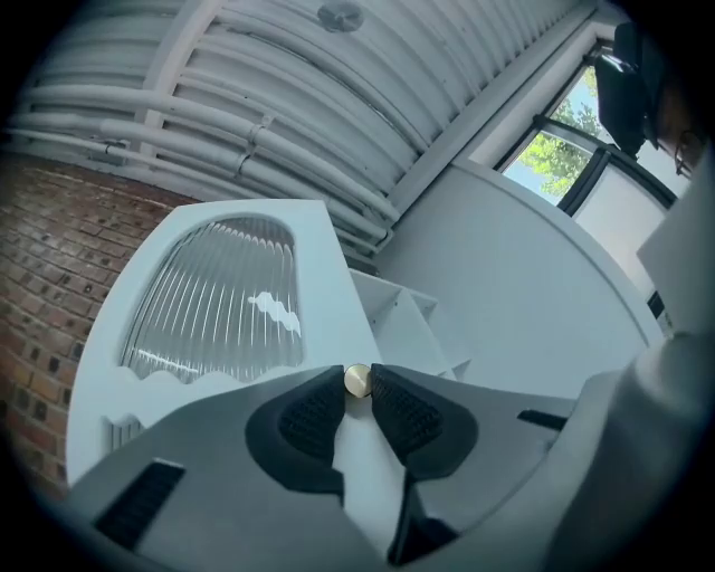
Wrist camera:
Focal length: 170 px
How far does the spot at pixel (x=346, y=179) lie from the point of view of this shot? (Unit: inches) Around 35 in.
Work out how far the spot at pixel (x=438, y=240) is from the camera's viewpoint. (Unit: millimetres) Around 1111 mm.
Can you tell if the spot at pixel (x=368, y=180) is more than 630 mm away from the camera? Yes.
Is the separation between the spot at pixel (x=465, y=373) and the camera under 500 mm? No.
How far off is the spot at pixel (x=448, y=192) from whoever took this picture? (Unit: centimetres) Around 113 cm.
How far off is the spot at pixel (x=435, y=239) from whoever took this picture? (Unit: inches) Around 45 in.
